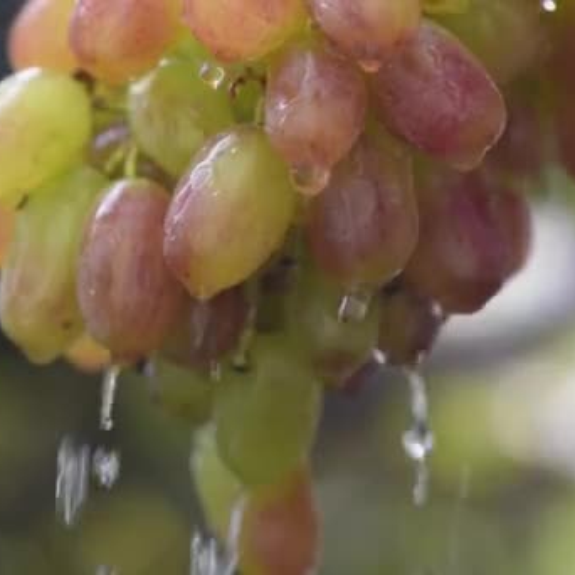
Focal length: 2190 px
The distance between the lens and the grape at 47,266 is 35 centimetres.
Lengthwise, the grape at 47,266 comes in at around 3 centimetres.
